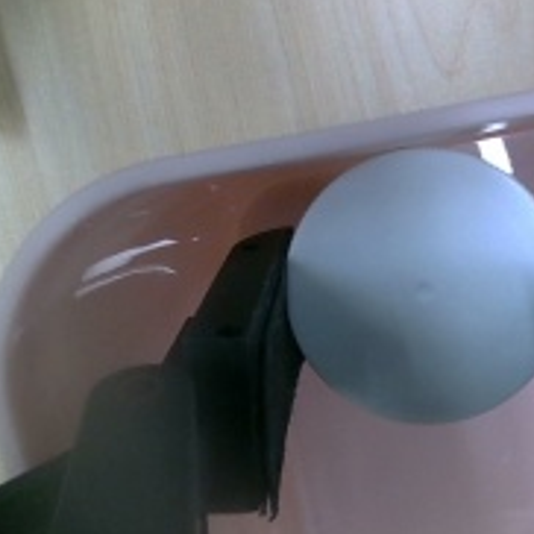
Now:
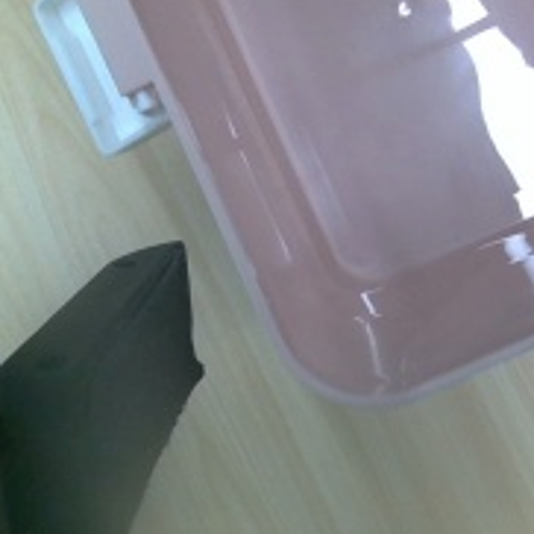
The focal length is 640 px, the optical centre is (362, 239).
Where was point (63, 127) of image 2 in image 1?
hidden
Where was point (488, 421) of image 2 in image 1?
out of view
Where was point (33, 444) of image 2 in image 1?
on the gripper
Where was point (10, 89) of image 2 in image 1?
out of view
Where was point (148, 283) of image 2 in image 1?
on the gripper
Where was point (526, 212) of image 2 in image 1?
out of view
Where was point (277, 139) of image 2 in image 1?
out of view
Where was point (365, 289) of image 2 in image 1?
out of view
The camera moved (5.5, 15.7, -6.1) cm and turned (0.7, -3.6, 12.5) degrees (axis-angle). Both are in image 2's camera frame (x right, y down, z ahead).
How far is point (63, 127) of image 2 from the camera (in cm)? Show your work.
Same point in image 1: hidden, so can't triangulate
Estimated depth: about 27.6 cm
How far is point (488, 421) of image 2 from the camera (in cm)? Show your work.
Same point in image 1: out of view, so can't triangulate
Estimated depth: about 28.7 cm
